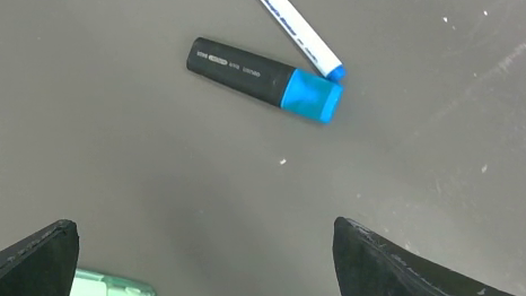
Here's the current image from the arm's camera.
With respect to the gripper, is the white-blue pen near (315, 49) located on the left or on the right? Reply in plain English. Looks like right.
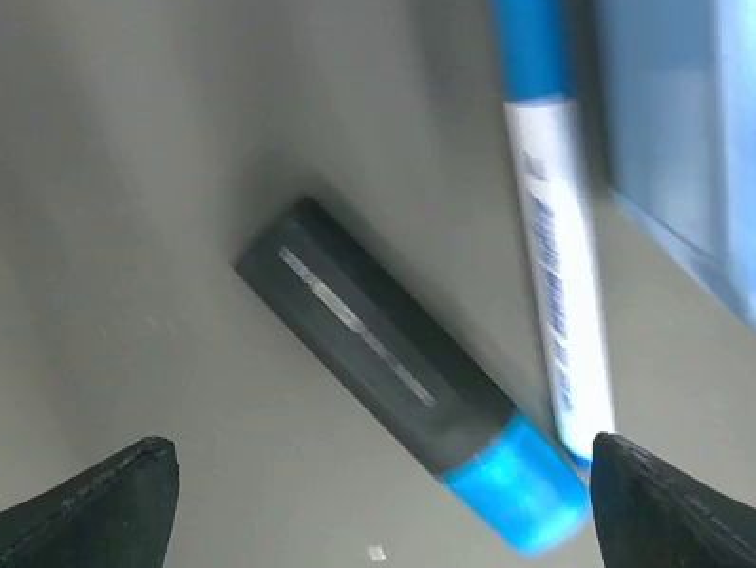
With respect to the gripper, is the white-blue pen near (540, 80) located on the left or on the right? Reply in plain English. Looks like right.
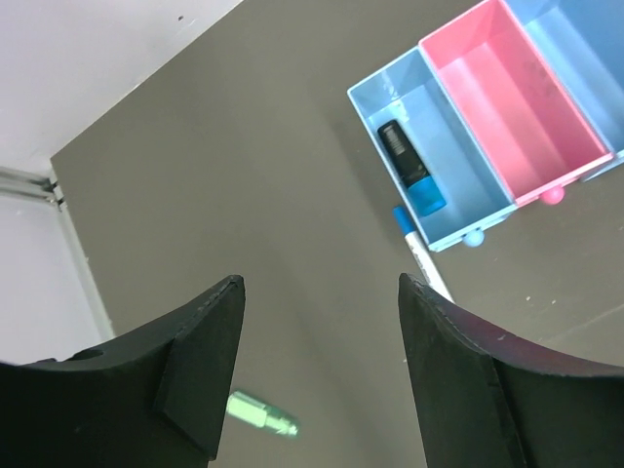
With respect to the gripper, is the white-blue pen near (423, 258) located on the left or on the right? Reply in plain English. Looks like right.
